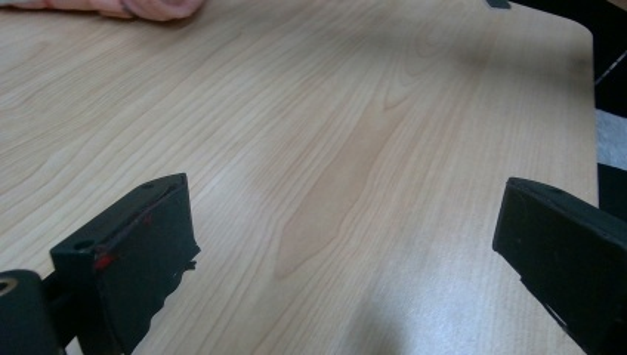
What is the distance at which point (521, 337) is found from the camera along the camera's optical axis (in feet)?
0.41

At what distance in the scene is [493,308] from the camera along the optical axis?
133 mm

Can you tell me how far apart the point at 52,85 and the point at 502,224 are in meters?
0.24

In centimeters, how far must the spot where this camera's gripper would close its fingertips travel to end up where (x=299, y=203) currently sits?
4.6

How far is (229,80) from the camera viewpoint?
0.687 feet

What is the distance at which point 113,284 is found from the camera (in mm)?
61

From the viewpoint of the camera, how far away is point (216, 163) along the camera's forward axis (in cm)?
16.6

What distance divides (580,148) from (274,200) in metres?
0.20

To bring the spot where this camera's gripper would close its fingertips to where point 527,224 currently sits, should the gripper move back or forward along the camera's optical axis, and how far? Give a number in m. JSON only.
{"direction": "back", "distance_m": 0.033}

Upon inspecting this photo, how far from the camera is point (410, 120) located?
7.94 inches

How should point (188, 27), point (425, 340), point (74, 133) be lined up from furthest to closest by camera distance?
point (188, 27)
point (74, 133)
point (425, 340)

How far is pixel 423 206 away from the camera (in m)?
0.16

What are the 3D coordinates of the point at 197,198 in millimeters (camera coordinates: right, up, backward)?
(-55, -10, -152)

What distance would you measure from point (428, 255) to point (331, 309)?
5.1 cm

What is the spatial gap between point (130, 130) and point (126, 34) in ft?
0.34

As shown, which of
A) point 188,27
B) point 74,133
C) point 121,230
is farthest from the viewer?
point 188,27

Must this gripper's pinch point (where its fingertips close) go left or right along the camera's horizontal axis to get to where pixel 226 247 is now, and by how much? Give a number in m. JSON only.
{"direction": "left", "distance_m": 0.047}

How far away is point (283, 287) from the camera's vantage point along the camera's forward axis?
130 mm

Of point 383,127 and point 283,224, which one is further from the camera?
point 383,127

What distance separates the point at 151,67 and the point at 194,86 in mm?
36

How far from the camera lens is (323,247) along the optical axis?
0.468 ft

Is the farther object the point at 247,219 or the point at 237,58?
the point at 237,58

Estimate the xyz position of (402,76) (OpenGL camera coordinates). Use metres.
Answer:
(0.064, 0.073, -0.231)

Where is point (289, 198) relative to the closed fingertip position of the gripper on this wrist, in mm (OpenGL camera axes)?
(-22, -3, -43)

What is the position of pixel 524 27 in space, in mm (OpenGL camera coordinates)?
(199, 142, -300)

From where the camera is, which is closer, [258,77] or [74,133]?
[74,133]

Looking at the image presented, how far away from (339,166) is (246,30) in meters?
0.15
